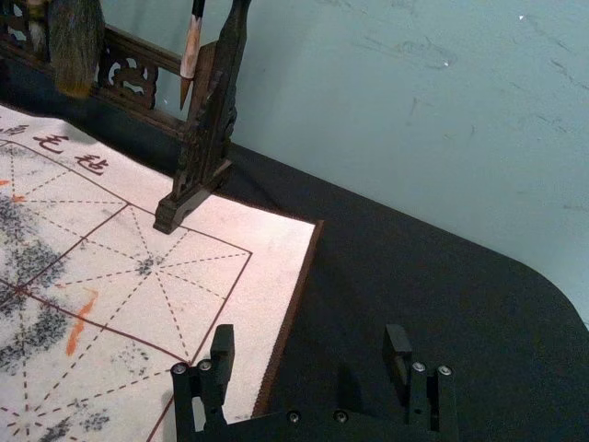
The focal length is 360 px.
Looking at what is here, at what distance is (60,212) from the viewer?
0.787 ft

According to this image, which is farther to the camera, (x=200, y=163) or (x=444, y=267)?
(x=444, y=267)

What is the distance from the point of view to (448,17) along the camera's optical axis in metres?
0.309

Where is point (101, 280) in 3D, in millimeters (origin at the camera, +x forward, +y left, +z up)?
(213, 113, -35)

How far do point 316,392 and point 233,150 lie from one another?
0.880 feet

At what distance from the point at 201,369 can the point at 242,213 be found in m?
0.180

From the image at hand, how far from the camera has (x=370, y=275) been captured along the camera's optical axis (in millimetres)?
295

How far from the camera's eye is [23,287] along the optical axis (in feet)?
0.634

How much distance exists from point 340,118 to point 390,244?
137 mm

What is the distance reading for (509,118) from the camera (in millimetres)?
337

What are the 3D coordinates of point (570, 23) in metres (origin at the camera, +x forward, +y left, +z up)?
(0.294, -0.227, 0.161)

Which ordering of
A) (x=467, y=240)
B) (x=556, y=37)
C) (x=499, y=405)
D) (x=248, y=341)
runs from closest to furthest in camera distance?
(x=248, y=341), (x=499, y=405), (x=556, y=37), (x=467, y=240)

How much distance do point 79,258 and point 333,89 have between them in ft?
0.880

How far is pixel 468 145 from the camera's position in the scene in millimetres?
357

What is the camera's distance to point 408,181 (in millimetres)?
388

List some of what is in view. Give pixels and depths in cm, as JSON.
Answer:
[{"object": "black table", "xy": [442, 276], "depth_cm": 32.8}]

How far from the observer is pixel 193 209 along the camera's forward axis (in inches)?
11.39

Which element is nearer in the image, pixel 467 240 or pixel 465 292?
pixel 465 292
